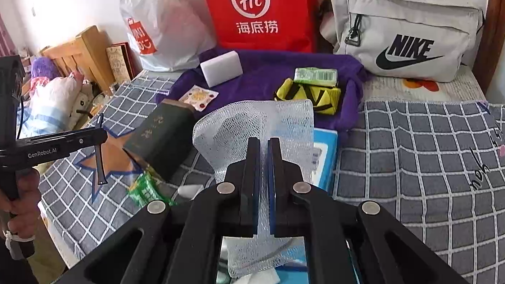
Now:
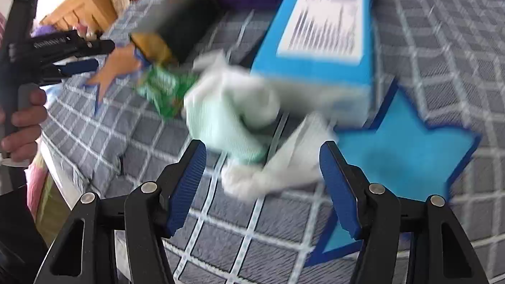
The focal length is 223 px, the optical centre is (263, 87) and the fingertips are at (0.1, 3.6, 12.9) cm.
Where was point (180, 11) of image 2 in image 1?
[167, 137]
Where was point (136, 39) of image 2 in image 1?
[128, 151]
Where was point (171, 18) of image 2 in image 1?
[159, 144]
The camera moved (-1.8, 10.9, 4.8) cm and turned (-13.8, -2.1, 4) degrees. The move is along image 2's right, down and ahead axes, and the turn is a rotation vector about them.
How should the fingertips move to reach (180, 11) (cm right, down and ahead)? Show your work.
Same point in image 1: (167, 137)
Lens distortion: too large to triangulate
Depth ≈ 26.0 cm
Right of the camera ≈ -10.6 cm
Down from the camera ≈ -9.8 cm
Offset = (right, down, depth) - fingertips = (-10.6, -9.8, 26.0) - (0.1, 3.6, 12.9) = (-10.7, -13.4, 13.1) cm
Would closing now pinch that exact spot? no
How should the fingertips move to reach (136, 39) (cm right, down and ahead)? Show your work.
Same point in image 1: (128, 151)
Lens distortion: too large to triangulate
Depth ≈ 26.5 cm
Right of the camera ≈ -17.4 cm
Down from the camera ≈ -6.6 cm
Offset = (right, down, depth) - fingertips = (-17.4, -6.6, 26.5) - (0.1, 3.6, 12.9) = (-17.5, -10.2, 13.6) cm
Would closing now pinch that exact spot? no
